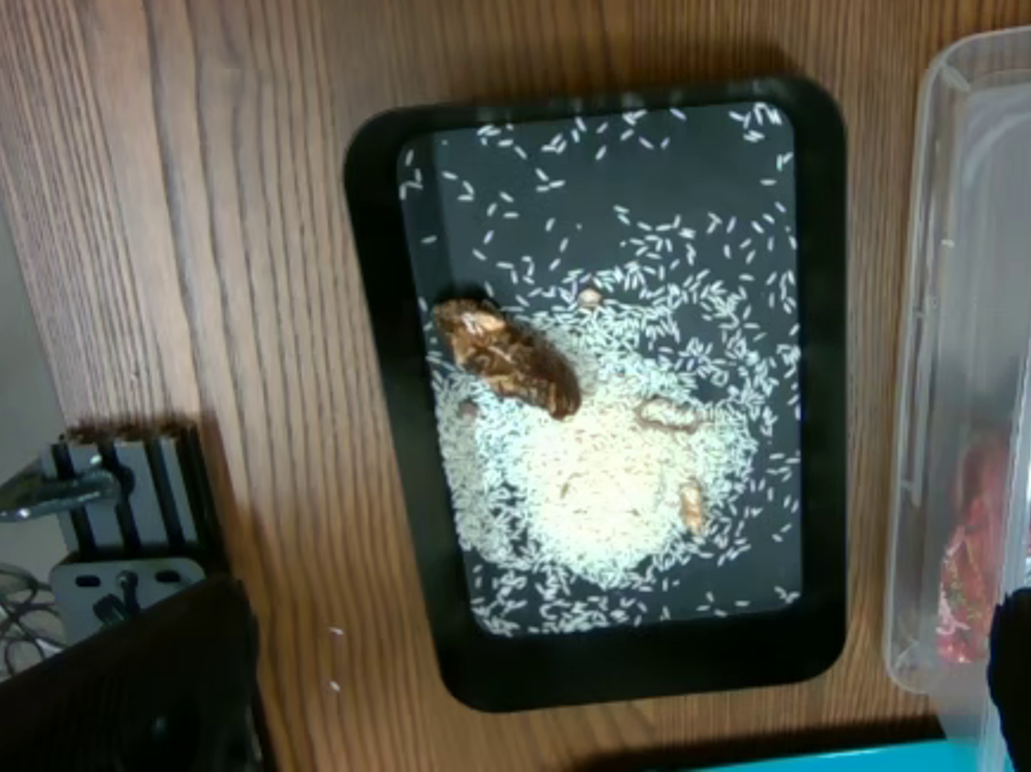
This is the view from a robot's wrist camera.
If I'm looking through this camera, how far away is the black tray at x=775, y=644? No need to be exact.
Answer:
About 16 inches.
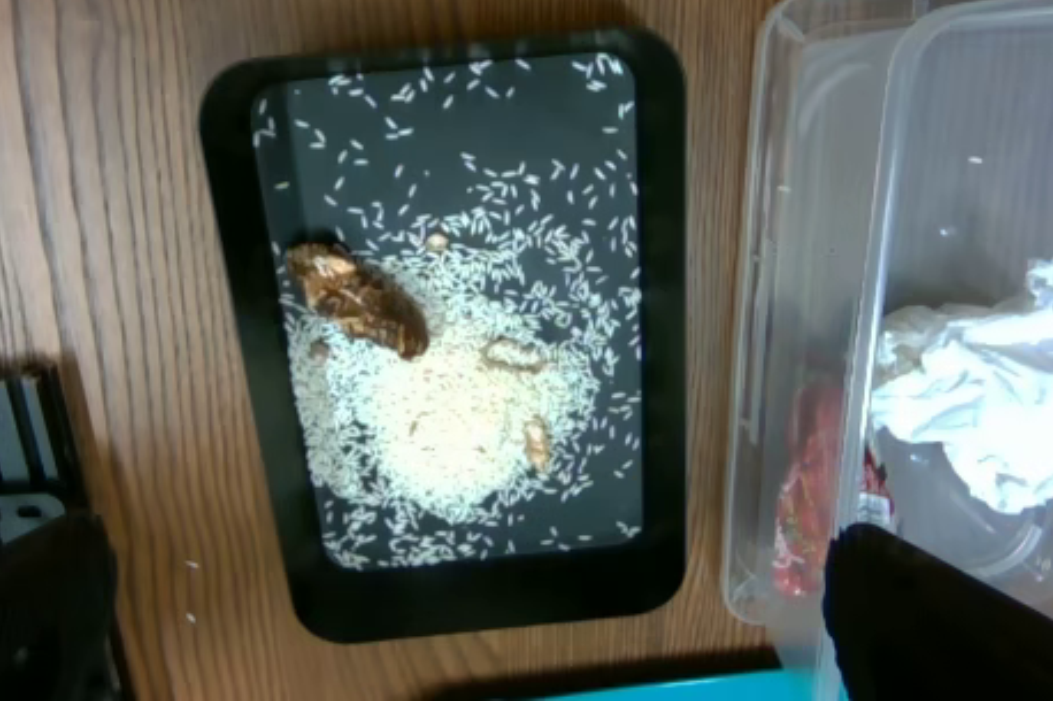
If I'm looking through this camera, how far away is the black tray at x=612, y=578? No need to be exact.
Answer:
About 16 inches.
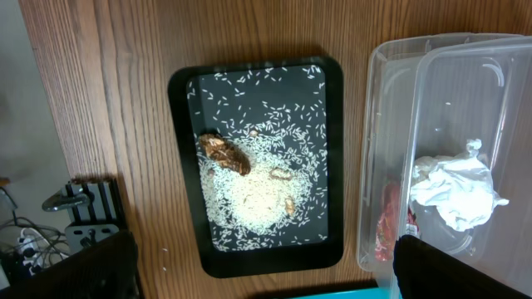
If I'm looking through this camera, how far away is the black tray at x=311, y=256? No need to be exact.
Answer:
About 16 inches.
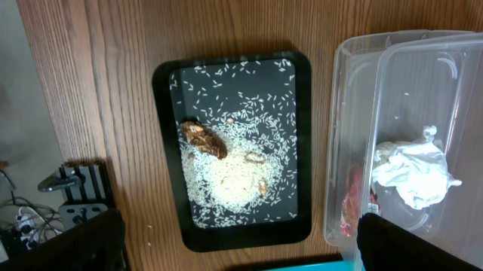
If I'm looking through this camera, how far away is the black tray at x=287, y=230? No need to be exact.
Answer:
About 16 inches.
